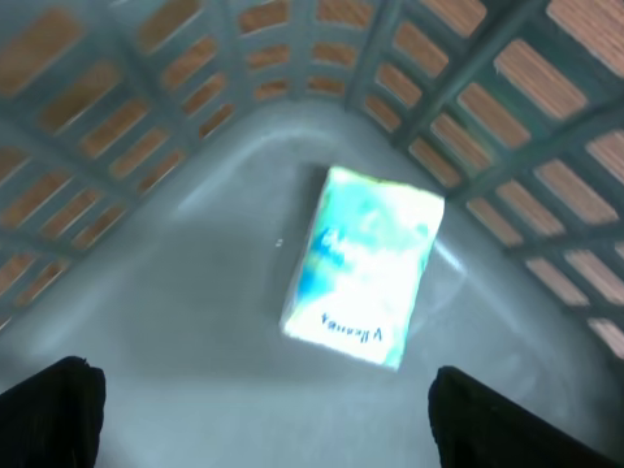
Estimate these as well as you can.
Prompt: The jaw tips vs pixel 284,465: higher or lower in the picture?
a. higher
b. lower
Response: a. higher

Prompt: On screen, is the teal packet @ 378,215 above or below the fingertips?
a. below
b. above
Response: b. above

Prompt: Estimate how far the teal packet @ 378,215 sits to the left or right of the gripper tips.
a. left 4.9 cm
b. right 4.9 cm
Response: b. right 4.9 cm

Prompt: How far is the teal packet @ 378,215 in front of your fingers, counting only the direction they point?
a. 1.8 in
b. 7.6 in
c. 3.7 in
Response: c. 3.7 in

